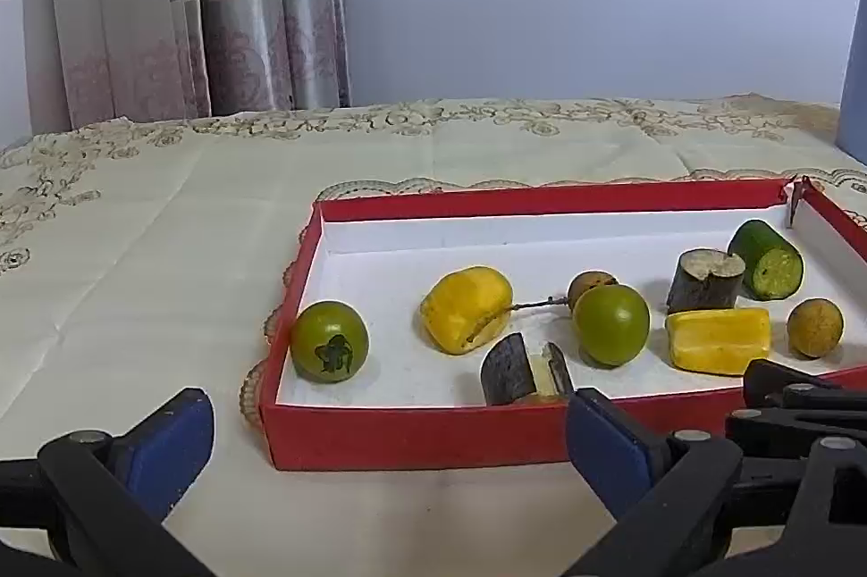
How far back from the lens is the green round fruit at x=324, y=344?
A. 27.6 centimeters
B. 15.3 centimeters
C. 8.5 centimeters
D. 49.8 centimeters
A
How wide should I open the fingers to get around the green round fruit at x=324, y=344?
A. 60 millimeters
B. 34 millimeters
B
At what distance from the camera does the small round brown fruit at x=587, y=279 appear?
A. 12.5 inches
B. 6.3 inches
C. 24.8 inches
A
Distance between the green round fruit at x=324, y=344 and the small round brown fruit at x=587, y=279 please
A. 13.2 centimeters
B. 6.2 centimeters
A
